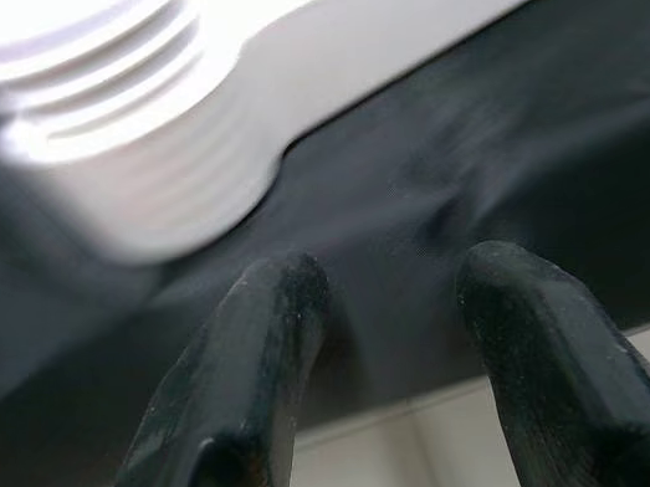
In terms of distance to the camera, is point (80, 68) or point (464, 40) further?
point (464, 40)

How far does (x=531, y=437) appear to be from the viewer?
69 millimetres

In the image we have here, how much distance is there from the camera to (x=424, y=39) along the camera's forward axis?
0.150 m

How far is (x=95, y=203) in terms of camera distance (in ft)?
0.410

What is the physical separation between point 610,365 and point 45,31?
4.46 inches

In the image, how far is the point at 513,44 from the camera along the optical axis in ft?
0.530

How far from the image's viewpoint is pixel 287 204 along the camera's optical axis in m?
0.157

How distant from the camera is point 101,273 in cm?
15.2

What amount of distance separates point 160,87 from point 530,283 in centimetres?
8.7

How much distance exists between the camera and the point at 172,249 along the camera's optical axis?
0.489 feet

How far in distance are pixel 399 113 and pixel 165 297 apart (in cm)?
9.3

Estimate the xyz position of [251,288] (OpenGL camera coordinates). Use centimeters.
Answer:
(-1.1, -0.7, -7.7)

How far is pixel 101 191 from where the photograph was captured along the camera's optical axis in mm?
123

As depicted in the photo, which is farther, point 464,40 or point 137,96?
point 464,40

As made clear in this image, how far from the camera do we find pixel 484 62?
0.530ft

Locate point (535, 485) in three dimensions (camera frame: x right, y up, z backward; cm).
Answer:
(2.9, -3.3, -6.9)

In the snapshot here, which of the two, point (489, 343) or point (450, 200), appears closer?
point (489, 343)

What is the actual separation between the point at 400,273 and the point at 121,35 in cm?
8.4

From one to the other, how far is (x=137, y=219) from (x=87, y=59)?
0.130 ft

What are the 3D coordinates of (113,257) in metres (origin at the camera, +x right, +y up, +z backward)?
(-0.062, -0.004, -0.152)

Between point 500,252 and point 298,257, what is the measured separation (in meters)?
0.037

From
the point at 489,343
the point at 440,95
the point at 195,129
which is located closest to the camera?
the point at 489,343

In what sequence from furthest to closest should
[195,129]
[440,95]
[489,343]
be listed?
1. [440,95]
2. [195,129]
3. [489,343]
